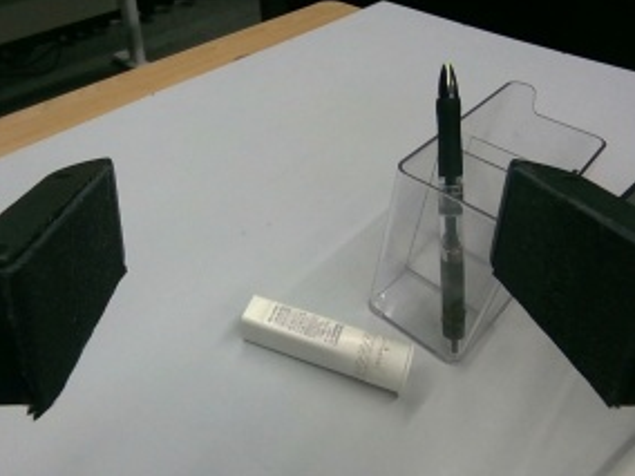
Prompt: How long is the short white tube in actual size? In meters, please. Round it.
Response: 0.09 m.

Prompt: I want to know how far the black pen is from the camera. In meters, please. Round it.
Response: 0.21 m.

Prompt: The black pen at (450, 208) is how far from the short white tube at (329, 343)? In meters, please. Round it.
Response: 0.09 m.

